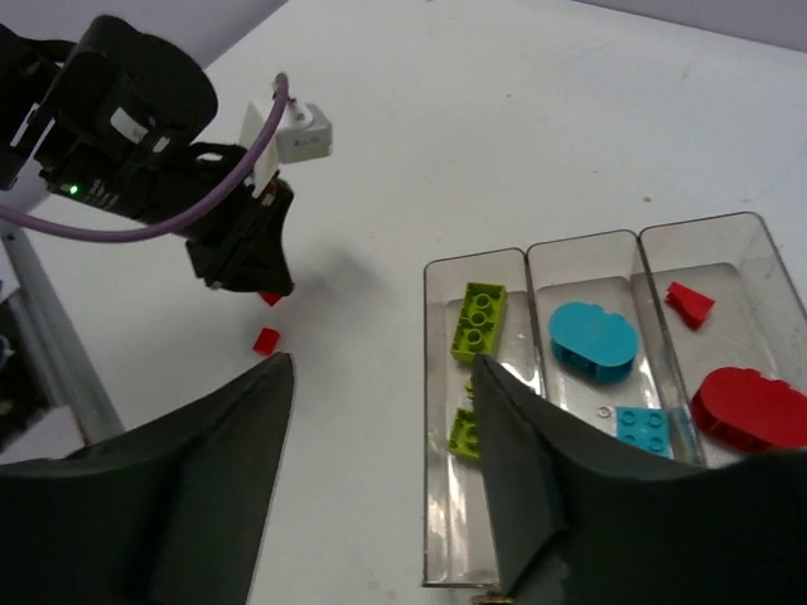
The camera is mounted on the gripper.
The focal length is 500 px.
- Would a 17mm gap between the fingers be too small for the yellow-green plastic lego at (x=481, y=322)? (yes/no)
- yes
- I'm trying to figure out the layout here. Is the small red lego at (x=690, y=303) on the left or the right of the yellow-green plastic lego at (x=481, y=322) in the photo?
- right
